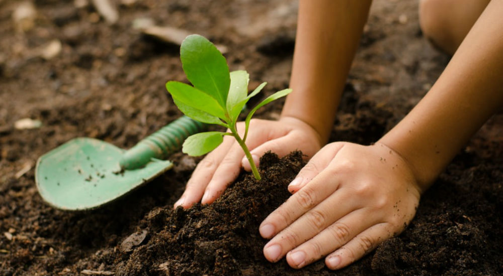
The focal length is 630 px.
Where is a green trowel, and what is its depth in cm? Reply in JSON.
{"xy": [106, 166], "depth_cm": 61.0}
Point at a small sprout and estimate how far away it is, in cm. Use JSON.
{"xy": [214, 96], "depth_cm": 45.1}
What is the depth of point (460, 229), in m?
0.506
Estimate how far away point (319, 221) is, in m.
0.484
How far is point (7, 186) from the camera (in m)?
0.640
